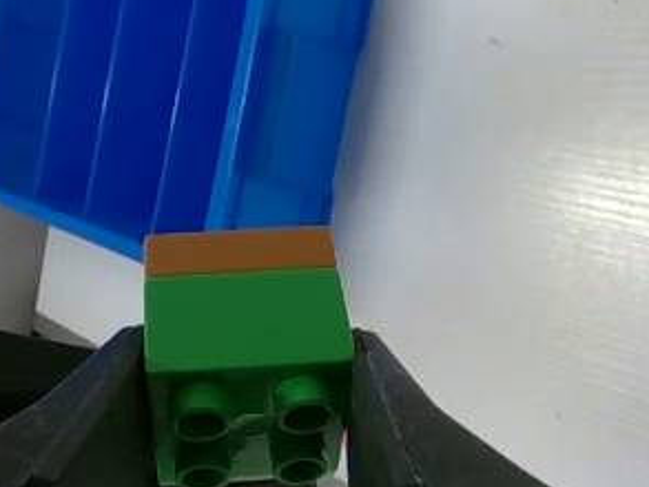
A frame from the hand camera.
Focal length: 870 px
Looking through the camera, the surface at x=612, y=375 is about 14.5 in away.
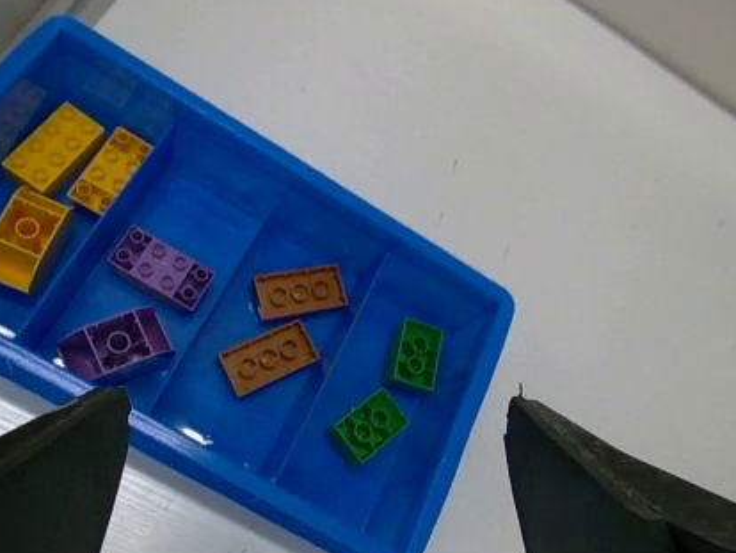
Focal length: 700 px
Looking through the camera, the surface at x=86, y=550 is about 4.8 in away.
